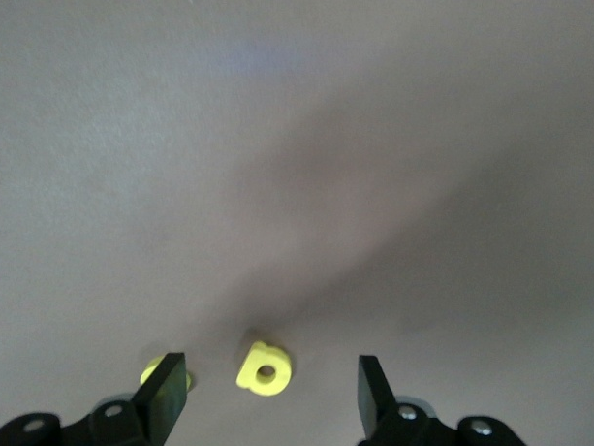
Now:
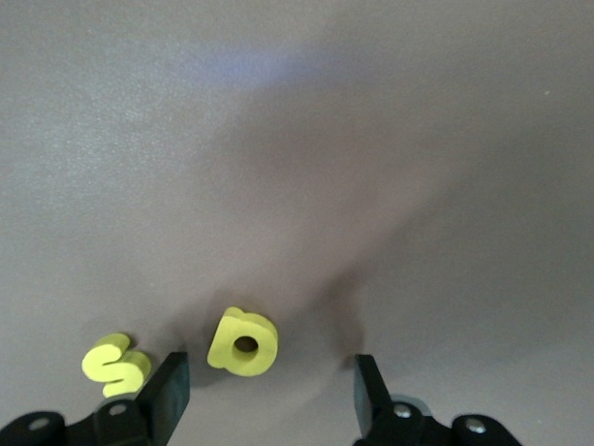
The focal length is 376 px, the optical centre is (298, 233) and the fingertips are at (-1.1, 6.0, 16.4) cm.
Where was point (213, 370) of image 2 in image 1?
[240, 390]
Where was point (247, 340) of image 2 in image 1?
[268, 368]
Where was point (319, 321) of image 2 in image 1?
[328, 344]
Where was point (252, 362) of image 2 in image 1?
[271, 384]
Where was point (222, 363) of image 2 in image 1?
[247, 384]
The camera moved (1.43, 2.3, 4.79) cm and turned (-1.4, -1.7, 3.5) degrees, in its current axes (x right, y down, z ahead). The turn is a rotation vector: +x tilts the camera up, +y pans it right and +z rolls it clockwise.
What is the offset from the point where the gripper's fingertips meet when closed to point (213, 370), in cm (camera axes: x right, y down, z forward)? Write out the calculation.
Same point in image 1: (240, 390)
Lens distortion: small
Without the rotation = (240, 390) rotated by (1.4, 1.7, -3.5) degrees = (261, 382)
Disparity in x = 261 - 213 = 48 px
Pixels from centre = 261 - 298 = -37 px
Depth = (focal length * move right - pixels from centre * move ahead) / disparity = (376 * 1.43 - (-37) * 4.79) / 48 = (537.68 - (-177.23)) / 48 = 714.91 / 48 = 14.9 cm
Right of the camera = (x - centre x) * depth / focal length = (213 - 298) * 14.9 / 376 = -3.4 cm
Down from the camera = (y - centre y) * depth / focal length = (370 - 233) * 14.9 / 376 = 5.4 cm
From the fingertips = (right, down, depth) - fingertips = (-3.4, 5.4, 14.9) - (-1.1, 6.0, 16.4) = (-2.3, -0.6, -1.5) cm
If I closed now, would that point be between the fingertips? maybe
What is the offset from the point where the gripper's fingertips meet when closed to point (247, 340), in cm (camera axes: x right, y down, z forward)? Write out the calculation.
Same point in image 1: (268, 368)
Lens distortion: small
Without the rotation = (268, 368) rotated by (1.4, 1.7, -3.5) degrees = (287, 359)
Disparity in x = 287 - 247 = 40 px
Pixels from centre = 287 - 298 = -11 px
Depth = (focal length * move right - pixels from centre * move ahead) / disparity = (376 * 1.43 - (-11) * 4.79) / 40 = (537.68 - (-52.69)) / 40 = 590.37 / 40 = 14.8 cm
Right of the camera = (x - centre x) * depth / focal length = (247 - 298) * 14.8 / 376 = -2.0 cm
Down from the camera = (y - centre y) * depth / focal length = (340 - 233) * 14.8 / 376 = 4.2 cm
From the fingertips = (right, down, depth) - fingertips = (-2.0, 4.2, 14.8) - (-1.1, 6.0, 16.4) = (-0.9, -1.8, -1.6) cm
If I closed now, would that point be between the fingertips? no
